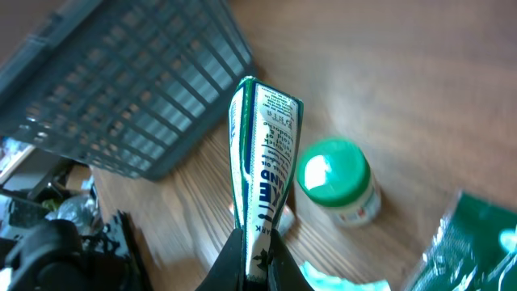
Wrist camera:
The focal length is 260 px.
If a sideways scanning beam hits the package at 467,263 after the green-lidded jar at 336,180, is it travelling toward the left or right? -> Right
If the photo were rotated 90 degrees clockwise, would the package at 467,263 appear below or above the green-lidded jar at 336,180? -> Below
